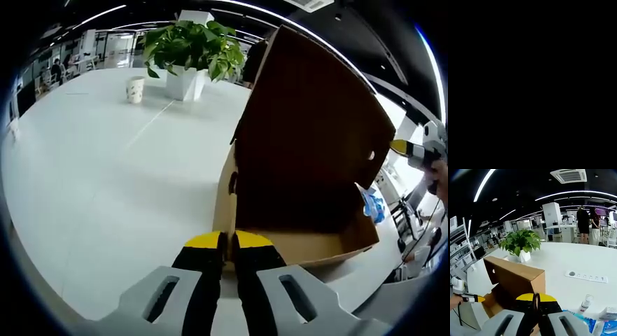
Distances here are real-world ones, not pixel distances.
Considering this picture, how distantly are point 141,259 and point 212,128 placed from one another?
0.340m

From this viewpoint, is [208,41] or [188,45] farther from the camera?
[188,45]

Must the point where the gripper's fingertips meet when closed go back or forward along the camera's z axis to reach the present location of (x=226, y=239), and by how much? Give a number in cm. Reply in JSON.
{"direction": "back", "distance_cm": 1.9}

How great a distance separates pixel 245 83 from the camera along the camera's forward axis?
8.196 feet

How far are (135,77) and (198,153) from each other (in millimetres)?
370

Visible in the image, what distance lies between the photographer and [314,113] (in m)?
0.162

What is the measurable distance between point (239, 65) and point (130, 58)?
19.269 feet

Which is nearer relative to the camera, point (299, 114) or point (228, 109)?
point (299, 114)

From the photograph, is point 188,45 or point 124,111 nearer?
point 188,45

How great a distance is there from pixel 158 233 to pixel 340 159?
0.296 meters

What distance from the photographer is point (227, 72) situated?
471 mm

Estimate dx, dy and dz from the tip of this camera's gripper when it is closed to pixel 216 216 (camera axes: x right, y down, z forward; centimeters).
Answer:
(-1.6, 1.7, 6.9)

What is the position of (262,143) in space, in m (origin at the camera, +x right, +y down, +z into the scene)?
(0.043, -0.031, 0.190)

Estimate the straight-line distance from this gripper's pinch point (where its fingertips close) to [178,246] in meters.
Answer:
0.089

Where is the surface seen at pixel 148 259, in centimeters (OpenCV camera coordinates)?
(-9.9, 11.4, 13.4)

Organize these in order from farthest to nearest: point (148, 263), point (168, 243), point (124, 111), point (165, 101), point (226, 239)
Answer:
point (165, 101)
point (124, 111)
point (168, 243)
point (148, 263)
point (226, 239)

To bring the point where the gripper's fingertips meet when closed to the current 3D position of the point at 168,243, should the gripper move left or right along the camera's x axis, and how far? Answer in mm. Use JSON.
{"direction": "left", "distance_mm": 76}

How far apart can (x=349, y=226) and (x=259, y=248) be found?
0.254 metres

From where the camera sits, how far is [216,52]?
1.197 ft

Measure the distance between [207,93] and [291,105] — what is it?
0.528 m

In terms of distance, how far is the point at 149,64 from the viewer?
371mm

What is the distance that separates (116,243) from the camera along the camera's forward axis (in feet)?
0.425

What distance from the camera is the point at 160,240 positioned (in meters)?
0.158

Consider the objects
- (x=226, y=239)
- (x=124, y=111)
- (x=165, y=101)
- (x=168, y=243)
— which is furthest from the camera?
(x=165, y=101)

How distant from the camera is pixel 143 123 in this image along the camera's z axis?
31.8 centimetres

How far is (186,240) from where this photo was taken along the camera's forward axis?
171mm

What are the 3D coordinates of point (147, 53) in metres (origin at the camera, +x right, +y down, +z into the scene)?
(-0.275, -0.379, 0.328)
